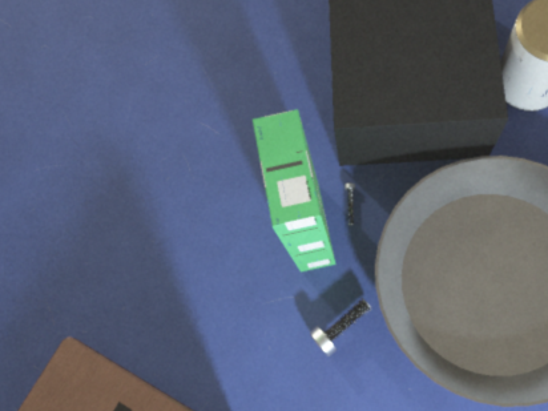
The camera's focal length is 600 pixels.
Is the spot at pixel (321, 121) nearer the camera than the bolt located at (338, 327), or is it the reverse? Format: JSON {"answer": "bolt located at (338, 327)"}
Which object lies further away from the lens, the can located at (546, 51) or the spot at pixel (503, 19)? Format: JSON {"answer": "spot at pixel (503, 19)"}
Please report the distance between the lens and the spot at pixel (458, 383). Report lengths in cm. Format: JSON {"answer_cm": 53.8}
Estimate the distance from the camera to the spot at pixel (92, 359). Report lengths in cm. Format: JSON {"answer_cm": 62.2}
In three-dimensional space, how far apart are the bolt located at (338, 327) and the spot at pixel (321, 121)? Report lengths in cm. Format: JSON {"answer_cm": 23.3}
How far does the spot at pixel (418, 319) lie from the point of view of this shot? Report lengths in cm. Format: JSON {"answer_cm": 58.8}
